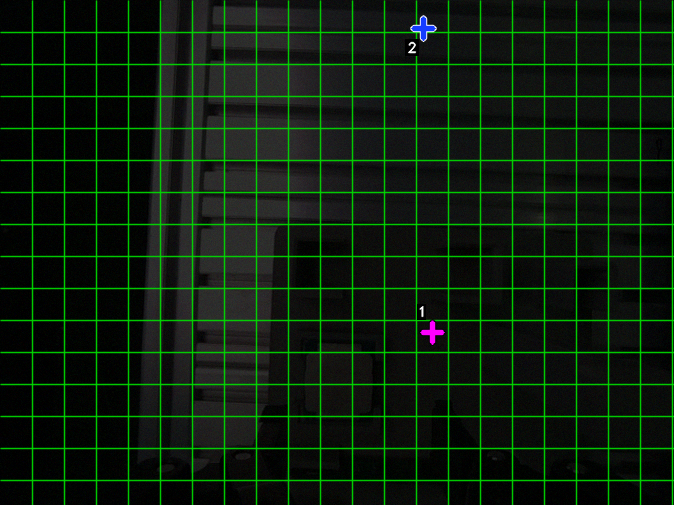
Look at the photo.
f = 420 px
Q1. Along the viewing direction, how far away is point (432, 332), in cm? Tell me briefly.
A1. 28.3 centimeters, roughly.

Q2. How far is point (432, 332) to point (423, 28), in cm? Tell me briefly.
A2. Around 21.4 centimeters, point to point.

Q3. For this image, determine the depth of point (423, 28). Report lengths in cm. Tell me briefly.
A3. About 29.5 centimeters from the camera.

